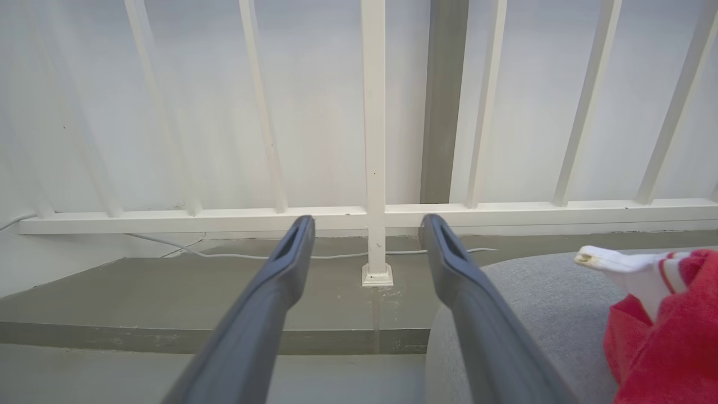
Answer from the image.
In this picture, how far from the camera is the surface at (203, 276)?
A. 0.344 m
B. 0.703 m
B. 0.703 m
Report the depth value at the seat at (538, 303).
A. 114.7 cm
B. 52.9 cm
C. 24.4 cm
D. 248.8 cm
C. 24.4 cm
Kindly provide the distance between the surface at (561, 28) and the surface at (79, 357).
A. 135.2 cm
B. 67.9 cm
A. 135.2 cm
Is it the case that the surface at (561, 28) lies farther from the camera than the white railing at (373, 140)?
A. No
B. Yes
B. Yes
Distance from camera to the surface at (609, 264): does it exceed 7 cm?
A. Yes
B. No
A. Yes
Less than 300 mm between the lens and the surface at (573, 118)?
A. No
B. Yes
A. No
